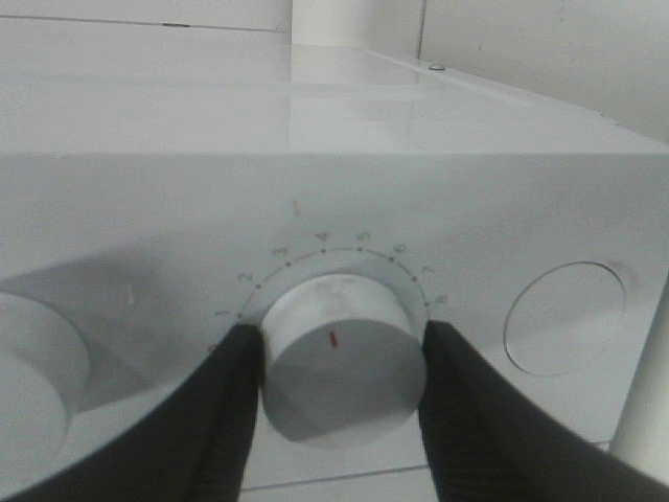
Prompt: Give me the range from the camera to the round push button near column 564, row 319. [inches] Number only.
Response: 5

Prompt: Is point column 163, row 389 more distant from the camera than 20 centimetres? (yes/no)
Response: No.

